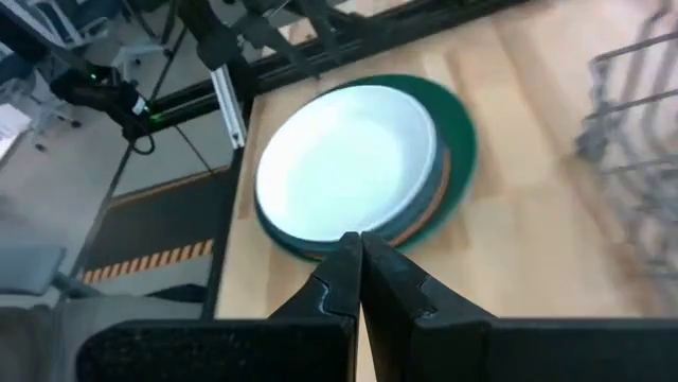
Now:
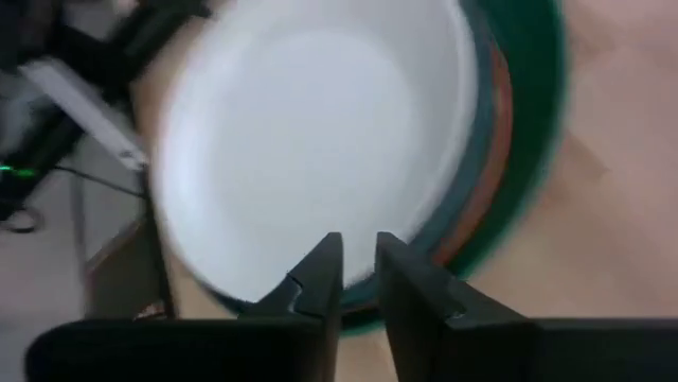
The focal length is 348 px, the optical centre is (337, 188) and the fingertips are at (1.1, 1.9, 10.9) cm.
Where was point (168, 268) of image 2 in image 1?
[236, 198]
